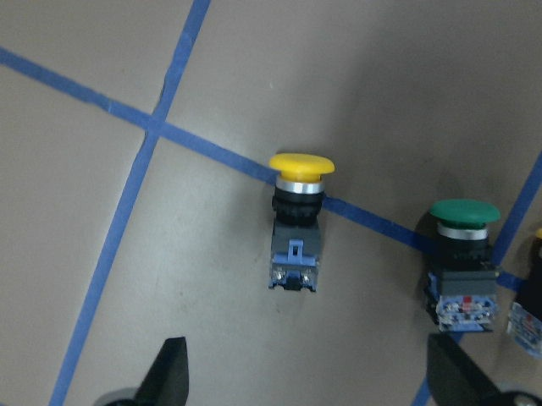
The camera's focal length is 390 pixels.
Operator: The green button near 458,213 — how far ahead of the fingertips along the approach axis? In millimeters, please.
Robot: 73
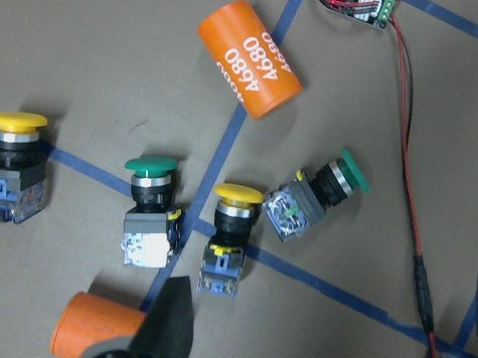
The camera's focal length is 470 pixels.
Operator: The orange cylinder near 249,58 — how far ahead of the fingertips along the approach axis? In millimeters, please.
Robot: 183
